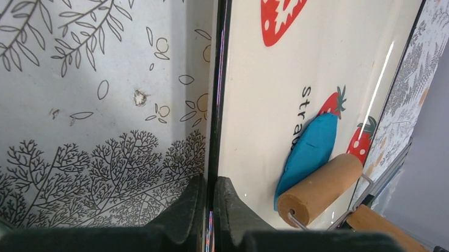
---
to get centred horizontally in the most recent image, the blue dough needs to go left.
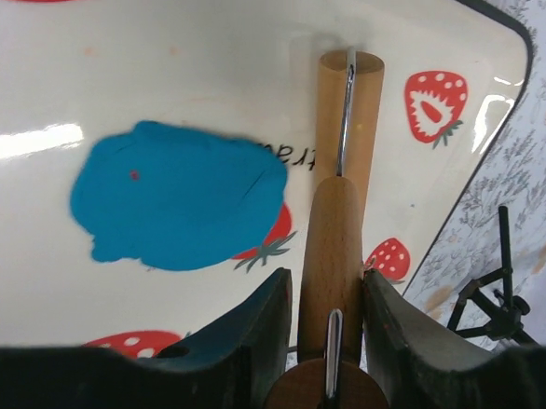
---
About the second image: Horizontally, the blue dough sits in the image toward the left.
